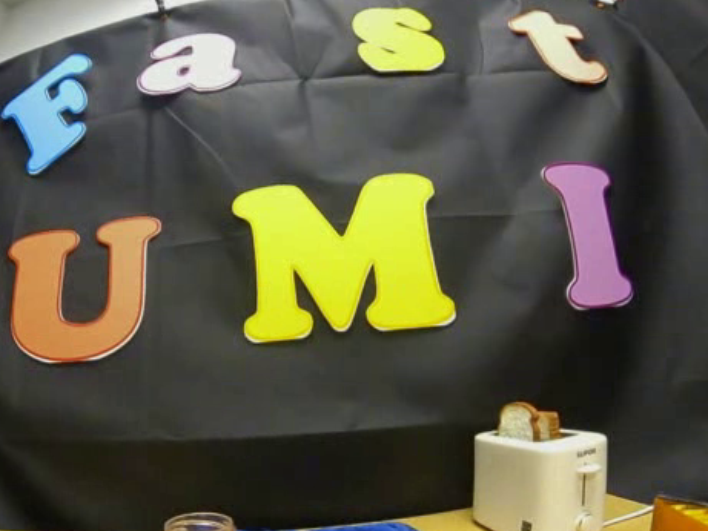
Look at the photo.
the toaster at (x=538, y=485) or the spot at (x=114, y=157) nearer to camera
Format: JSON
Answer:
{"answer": "toaster at (x=538, y=485)"}
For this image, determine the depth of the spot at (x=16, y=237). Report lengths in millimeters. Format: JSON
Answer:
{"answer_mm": 744}
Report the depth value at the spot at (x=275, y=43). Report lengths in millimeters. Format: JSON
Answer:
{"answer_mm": 949}
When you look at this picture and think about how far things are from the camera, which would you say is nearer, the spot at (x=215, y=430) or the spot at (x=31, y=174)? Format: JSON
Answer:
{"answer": "spot at (x=215, y=430)"}
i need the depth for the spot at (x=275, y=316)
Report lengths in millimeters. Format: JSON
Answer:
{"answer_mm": 708}
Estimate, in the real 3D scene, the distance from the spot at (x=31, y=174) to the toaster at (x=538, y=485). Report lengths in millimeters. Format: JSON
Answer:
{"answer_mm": 1026}
